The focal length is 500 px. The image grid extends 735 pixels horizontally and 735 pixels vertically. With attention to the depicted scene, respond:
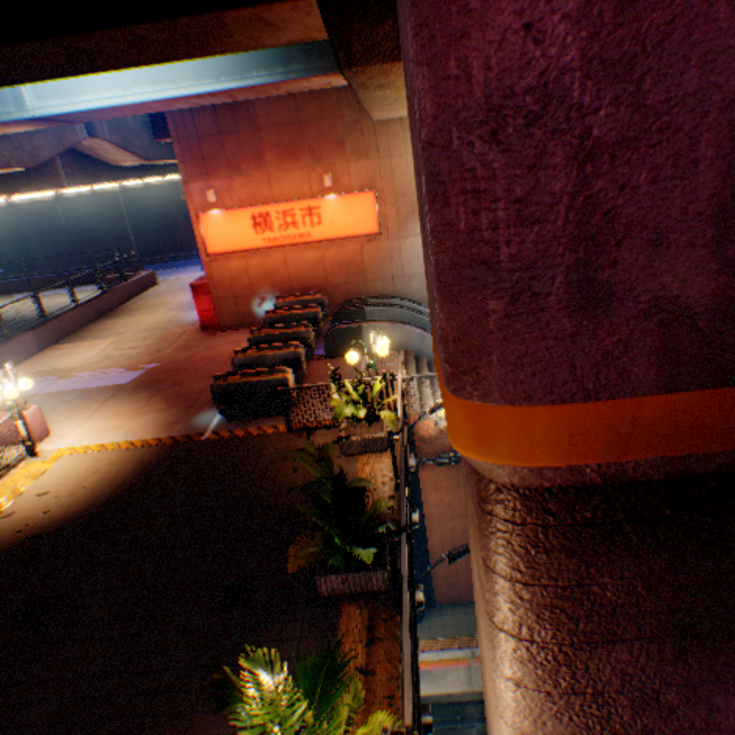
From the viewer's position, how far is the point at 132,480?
37.6ft

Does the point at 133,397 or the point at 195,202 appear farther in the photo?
the point at 195,202

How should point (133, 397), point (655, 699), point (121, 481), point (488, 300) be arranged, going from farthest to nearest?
point (133, 397) > point (121, 481) > point (655, 699) > point (488, 300)

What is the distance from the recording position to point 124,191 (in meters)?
42.8

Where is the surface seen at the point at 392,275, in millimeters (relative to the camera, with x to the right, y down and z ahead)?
(1040, -3699, 19422)

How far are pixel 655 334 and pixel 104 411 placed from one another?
15.8 meters

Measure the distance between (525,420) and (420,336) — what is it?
44.6 ft

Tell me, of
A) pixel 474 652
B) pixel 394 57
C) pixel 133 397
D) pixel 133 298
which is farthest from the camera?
pixel 133 298

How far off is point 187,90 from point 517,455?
11.1 meters

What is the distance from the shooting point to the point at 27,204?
4342cm

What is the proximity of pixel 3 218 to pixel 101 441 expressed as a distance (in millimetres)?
42438

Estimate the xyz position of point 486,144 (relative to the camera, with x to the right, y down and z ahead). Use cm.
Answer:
(45, -84, 181)

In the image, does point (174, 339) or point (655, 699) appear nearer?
point (655, 699)

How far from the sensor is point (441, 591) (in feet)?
48.1

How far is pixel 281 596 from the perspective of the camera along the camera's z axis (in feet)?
25.9

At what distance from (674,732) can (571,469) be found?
2.04m

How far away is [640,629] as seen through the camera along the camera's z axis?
9.09 ft

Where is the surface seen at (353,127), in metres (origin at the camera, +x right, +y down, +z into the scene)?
(-0.46, -8.62, 17.27)

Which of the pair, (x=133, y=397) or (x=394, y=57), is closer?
(x=394, y=57)

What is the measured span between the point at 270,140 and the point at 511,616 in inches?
712

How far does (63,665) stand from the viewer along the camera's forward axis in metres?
7.47

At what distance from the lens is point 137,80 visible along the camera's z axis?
1026 centimetres

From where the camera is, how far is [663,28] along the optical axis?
1572 mm
